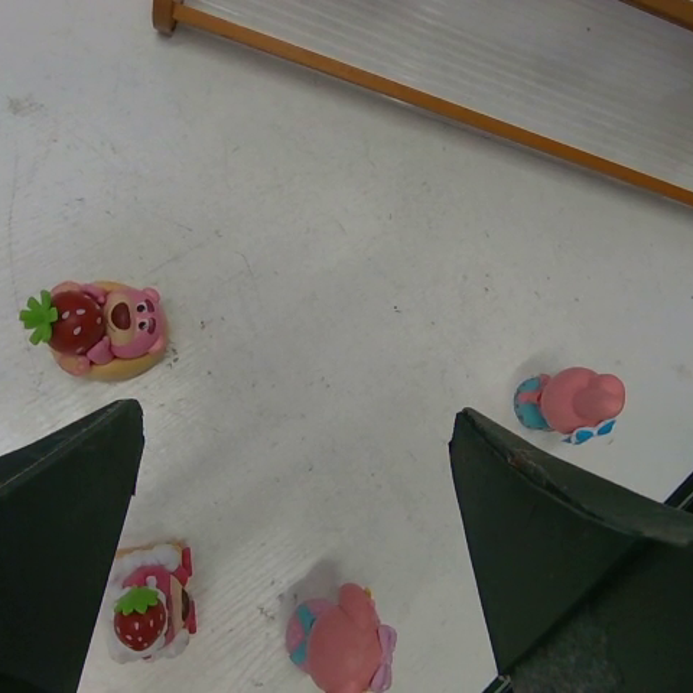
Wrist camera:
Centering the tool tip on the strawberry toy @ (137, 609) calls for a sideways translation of 6.7 cm left.
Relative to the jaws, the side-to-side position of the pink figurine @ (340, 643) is 1.8 cm right.
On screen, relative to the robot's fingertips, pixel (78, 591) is lower.
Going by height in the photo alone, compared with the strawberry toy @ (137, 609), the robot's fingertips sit higher.
